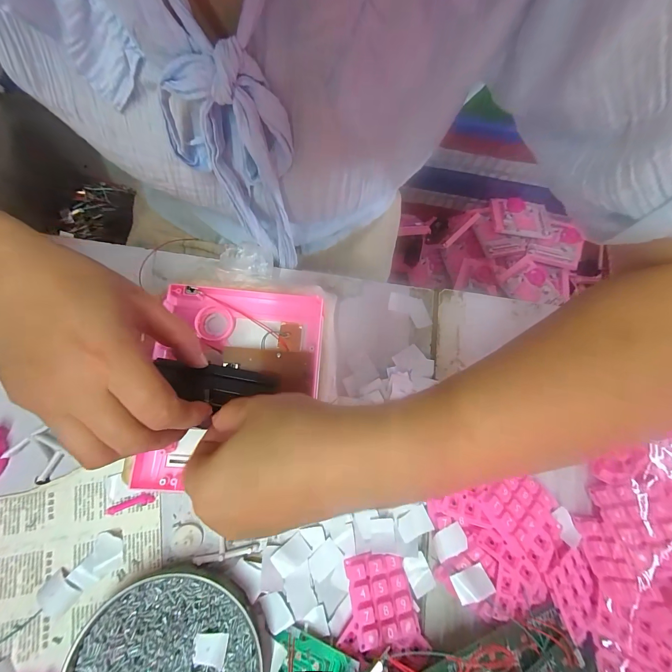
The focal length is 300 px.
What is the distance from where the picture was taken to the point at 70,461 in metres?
0.260

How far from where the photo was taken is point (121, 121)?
201mm

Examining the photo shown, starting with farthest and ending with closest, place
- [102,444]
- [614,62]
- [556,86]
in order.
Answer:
[102,444] > [556,86] > [614,62]

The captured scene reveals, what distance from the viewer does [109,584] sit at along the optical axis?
0.243 metres

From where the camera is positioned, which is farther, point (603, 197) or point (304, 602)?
point (304, 602)

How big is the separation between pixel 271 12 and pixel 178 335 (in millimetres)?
183

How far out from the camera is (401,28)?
144 mm

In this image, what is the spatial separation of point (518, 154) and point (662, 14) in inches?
31.46

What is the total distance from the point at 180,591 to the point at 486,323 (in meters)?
0.362

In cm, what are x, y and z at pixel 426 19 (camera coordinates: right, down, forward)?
(4.1, -14.6, 14.0)

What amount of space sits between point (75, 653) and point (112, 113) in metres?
0.371

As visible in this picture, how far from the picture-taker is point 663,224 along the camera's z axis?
131 millimetres

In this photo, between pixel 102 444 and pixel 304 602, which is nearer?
pixel 102 444

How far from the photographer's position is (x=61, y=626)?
236 millimetres

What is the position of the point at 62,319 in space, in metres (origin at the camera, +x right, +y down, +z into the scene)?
(-0.132, -0.008, 0.148)

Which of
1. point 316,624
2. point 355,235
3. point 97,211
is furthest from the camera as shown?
point 97,211

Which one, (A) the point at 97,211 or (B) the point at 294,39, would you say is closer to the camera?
(B) the point at 294,39

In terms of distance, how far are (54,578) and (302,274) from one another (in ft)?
1.067

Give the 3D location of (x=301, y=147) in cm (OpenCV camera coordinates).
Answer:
(-2.3, -12.6, 20.3)

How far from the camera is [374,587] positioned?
0.250 m

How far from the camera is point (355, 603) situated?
24.8cm

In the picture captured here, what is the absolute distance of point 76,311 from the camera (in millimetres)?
148

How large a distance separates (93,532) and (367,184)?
1.184 feet
